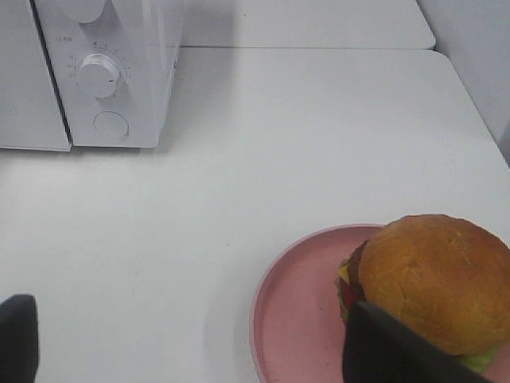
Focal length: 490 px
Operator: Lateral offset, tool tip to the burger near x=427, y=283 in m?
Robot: Right by 0.142 meters
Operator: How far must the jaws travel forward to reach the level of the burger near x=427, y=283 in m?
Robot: Roughly 0.157 meters
